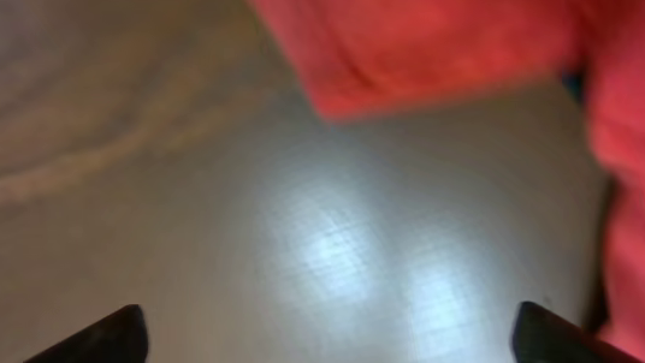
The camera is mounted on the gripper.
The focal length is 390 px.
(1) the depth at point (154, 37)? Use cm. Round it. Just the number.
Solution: 17
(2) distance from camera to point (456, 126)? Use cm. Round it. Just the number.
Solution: 16
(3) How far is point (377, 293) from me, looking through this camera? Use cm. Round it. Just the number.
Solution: 20
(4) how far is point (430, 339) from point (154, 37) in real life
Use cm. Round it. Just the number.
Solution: 20
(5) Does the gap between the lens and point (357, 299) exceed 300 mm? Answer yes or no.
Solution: no
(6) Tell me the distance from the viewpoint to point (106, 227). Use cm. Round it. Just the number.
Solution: 22
